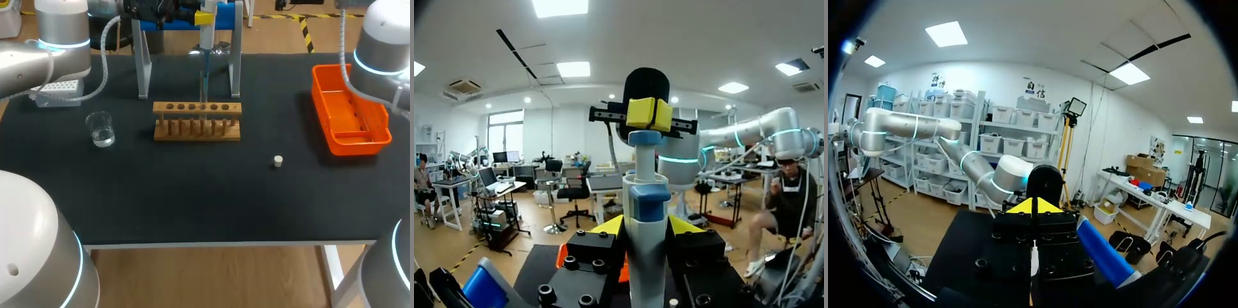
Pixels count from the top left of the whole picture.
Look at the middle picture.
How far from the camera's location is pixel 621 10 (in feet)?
4.55

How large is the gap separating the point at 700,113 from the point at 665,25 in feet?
16.06

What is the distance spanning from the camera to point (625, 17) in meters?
1.51

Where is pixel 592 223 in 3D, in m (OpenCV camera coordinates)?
(-0.442, 1.085, 2.516)

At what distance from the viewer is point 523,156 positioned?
4.98 meters

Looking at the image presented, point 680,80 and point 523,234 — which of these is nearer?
point 523,234

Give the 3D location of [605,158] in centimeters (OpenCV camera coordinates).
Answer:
(-42.7, 13.9, 532.1)

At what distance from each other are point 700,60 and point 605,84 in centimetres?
212.7

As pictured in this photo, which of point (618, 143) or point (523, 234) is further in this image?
point (618, 143)

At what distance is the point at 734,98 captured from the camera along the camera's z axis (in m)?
4.24

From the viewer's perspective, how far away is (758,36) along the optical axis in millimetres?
1267

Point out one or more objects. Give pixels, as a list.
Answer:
- pipette [646,249]

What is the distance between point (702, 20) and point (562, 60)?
7.275 feet

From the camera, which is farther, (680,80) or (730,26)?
(680,80)

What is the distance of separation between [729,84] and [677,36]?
2.32m

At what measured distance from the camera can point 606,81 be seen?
3.67m

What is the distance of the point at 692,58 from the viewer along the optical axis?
7.847ft

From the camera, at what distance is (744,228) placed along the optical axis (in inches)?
68.98
